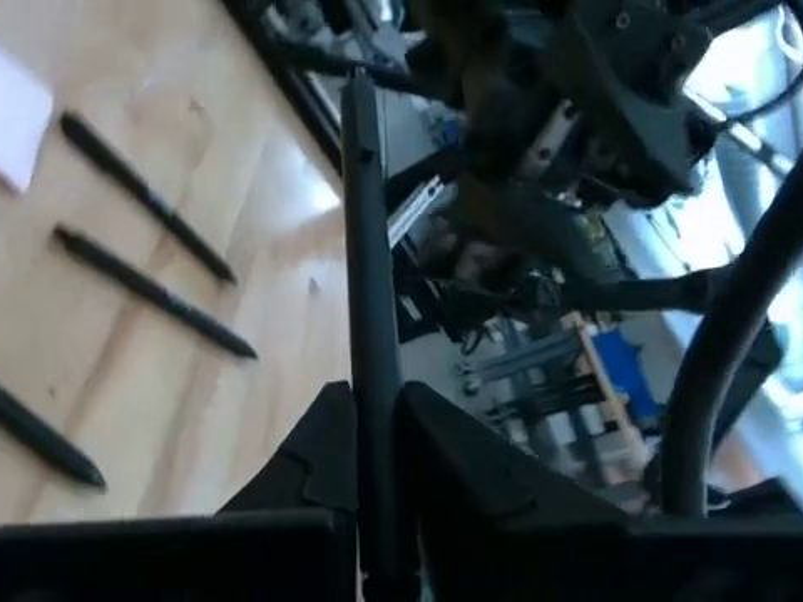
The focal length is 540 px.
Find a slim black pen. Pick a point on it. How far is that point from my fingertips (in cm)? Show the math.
Where the fingertips would meet: at (379, 401), depth ≈ 11.0 cm
Slim black pen: at (77, 131), depth ≈ 28.5 cm
Forward = object depth − fingertip depth = 28.5 − 11.0 = 17.5 cm
Right of the fingertips ≈ -14.3 cm
Down from the fingertips ≈ -11.2 cm
Total distance = √(forward² + right² + down²) = √(17.5² + (-14.3)² + (-11.2)²) = 25.2 cm
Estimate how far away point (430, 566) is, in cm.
8.2
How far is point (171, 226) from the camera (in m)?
0.328
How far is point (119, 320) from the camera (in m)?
0.265
